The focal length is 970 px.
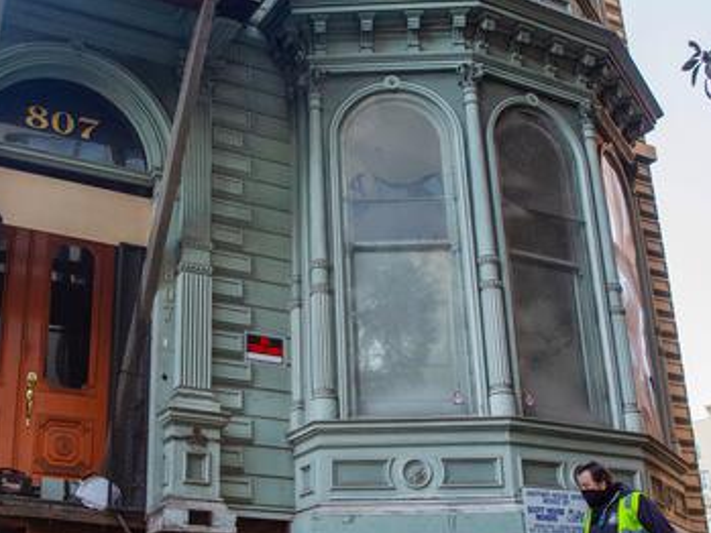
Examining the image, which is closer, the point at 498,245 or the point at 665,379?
the point at 498,245

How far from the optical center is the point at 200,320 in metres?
8.85

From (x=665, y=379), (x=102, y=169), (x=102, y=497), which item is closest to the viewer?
(x=102, y=497)

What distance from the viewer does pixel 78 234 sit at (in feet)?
33.5

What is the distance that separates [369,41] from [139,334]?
401 centimetres

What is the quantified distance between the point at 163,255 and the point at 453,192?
2.93 m

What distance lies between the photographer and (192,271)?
29.6 feet

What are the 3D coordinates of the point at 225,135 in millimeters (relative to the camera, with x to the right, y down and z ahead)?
(-1344, -1345, 10012)

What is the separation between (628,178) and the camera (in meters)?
12.8

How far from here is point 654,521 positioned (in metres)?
6.31

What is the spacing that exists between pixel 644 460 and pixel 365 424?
115 inches

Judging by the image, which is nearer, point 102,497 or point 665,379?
point 102,497

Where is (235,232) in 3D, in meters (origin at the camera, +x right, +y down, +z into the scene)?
(-1.19, -0.33, 9.56)

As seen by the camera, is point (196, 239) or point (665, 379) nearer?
point (196, 239)

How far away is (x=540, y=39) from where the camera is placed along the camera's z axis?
1092 centimetres

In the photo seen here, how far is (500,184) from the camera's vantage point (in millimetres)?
9997

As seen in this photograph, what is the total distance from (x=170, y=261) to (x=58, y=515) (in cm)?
274

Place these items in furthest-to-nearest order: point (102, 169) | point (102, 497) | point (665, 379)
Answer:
1. point (665, 379)
2. point (102, 169)
3. point (102, 497)

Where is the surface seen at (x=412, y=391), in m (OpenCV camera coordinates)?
(0.51, 1.15, 8.93)

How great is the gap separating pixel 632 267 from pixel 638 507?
572cm

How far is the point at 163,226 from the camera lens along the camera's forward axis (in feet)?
27.6

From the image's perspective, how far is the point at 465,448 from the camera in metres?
8.42

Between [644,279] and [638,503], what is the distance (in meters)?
6.34
